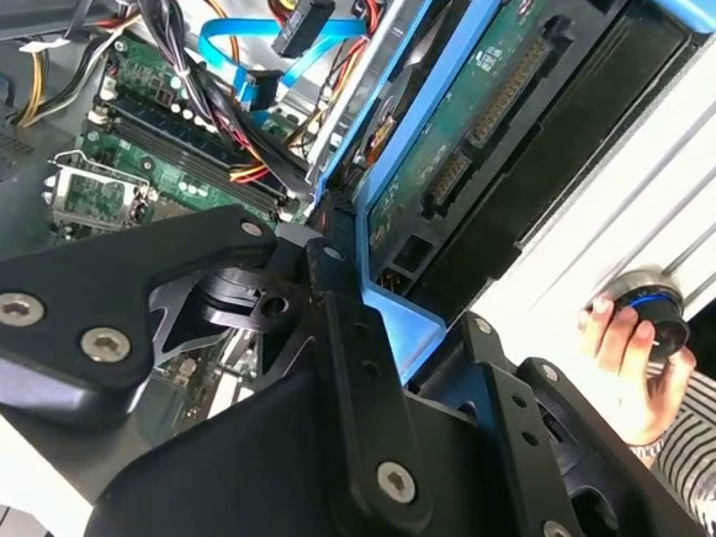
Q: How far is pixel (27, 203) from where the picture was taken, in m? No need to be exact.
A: 0.34 m
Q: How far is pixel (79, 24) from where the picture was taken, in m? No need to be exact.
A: 0.26 m
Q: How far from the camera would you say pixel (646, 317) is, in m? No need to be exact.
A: 0.41 m
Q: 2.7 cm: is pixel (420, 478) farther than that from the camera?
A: yes
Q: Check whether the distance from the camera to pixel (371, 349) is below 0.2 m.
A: yes
